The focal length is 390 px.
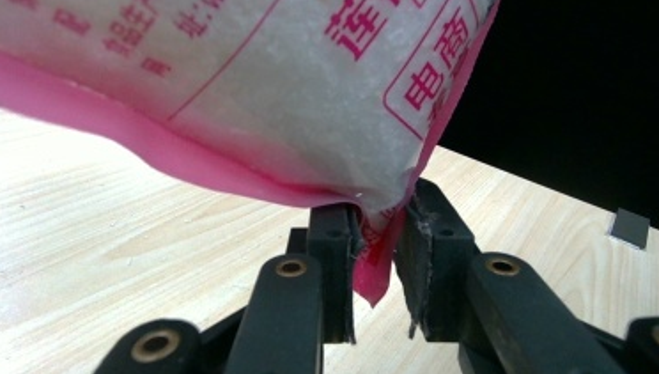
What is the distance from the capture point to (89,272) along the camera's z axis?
18.5 centimetres

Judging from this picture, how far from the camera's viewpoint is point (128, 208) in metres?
0.228

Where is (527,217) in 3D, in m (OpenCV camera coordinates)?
(0.135, 0.021, 0.259)

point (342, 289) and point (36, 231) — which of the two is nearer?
point (342, 289)

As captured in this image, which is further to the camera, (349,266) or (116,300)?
(116,300)

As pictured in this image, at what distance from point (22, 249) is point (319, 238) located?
19.0 centimetres

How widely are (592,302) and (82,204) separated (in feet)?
0.945

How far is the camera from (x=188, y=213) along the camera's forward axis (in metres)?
0.229

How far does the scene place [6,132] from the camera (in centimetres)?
28.9

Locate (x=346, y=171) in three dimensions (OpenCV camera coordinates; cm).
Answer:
(0.3, -0.3, 7.9)

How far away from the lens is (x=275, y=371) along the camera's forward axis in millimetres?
50

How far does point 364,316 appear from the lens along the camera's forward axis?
0.178 m

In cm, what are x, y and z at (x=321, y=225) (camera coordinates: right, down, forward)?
(-0.2, 0.8, 8.0)

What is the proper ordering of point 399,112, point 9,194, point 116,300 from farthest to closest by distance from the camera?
point 9,194 → point 116,300 → point 399,112

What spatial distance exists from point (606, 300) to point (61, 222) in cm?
29.6

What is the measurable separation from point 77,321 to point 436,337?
15.2 centimetres

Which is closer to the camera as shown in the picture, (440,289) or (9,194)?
(440,289)

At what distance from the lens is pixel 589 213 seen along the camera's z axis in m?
0.270

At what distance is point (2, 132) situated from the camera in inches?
11.35

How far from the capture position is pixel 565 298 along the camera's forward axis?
7.79 inches

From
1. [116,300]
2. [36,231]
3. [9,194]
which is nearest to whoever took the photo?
[116,300]

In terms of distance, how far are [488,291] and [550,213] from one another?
9.44 inches
